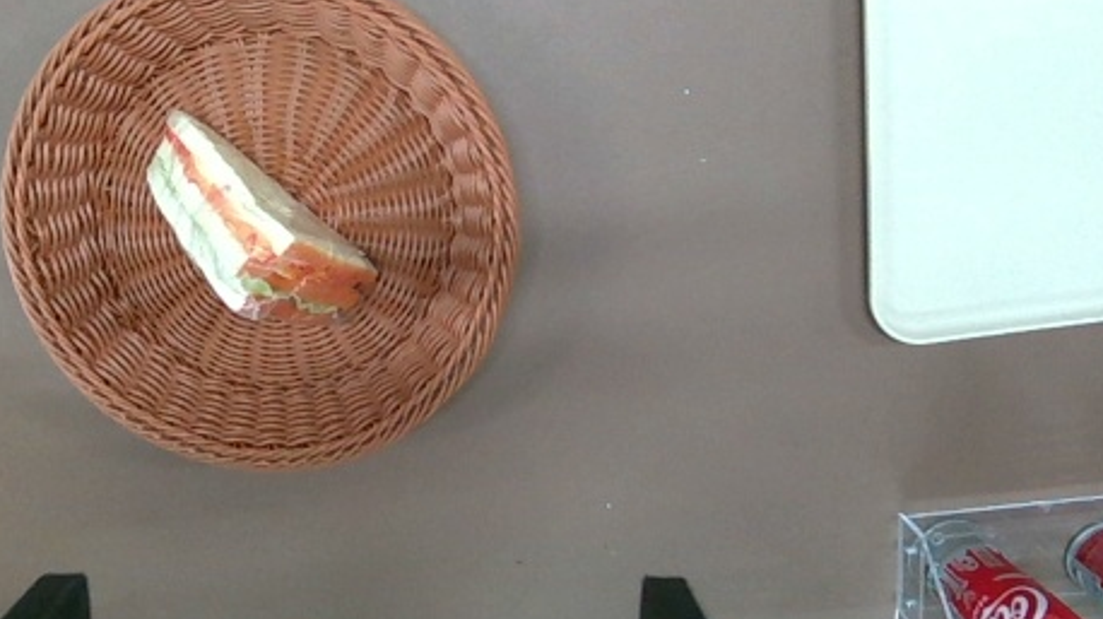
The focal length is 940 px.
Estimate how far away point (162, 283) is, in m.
0.580
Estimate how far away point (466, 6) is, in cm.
54.7
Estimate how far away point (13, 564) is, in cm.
64.3
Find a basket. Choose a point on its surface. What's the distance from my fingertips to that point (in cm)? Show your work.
Where the fingertips would meet: at (373, 591), depth ~ 16.3 cm
Basket: at (97, 355), depth ~ 56.0 cm
Forward = object depth - fingertip depth = 56.0 - 16.3 = 39.7 cm
Right of the fingertips ~ -19.5 cm
Down from the fingertips ~ -1.4 cm
Distance = sqrt(forward**2 + right**2 + down**2) = sqrt(39.7**2 + (-19.5)**2 + (-1.4)**2) = 44.3 cm
